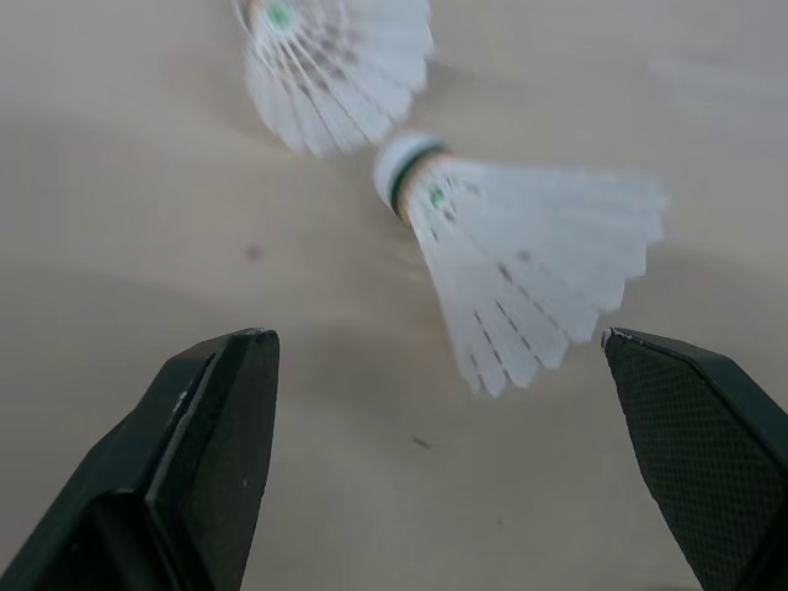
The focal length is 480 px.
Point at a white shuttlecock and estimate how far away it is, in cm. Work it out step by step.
Position in the image: (335, 67)
Edges: (246, 78), (426, 78)
Size in pixels = 426 - 246 = 180 px
True size: about 6.1 cm
Depth = focal length * true size / size in pixels = 480 * 6.1 / 180 = 16.3 cm
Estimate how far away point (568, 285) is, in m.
0.117
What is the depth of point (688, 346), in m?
0.082
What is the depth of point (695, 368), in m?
0.073
